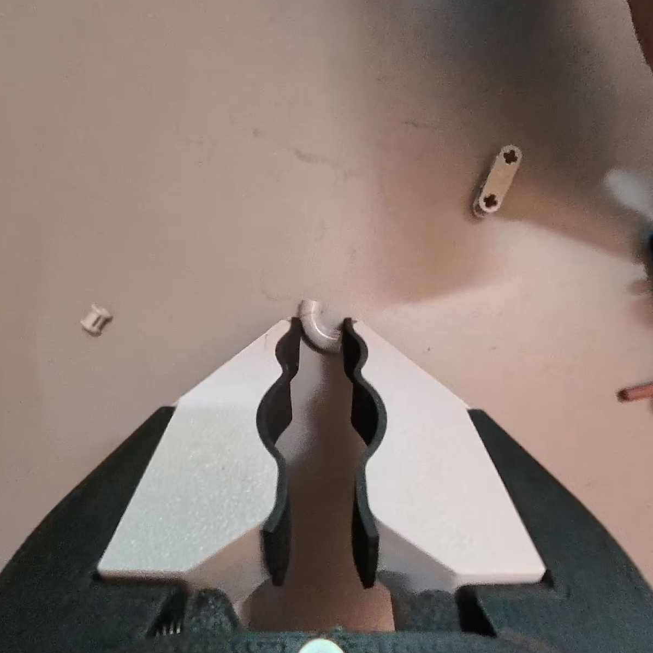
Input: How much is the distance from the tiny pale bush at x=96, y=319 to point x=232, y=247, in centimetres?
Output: Somewhere around 5 cm.
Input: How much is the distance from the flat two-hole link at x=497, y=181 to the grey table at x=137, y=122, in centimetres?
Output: Somewhere around 13 cm.
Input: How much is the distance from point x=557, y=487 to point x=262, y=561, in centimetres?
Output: Somewhere around 5 cm.
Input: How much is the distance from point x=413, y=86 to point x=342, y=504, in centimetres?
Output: Somewhere around 15 cm.
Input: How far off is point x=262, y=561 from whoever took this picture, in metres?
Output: I'd say 0.07 m.
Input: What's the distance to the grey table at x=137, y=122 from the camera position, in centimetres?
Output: 16 cm from the camera.
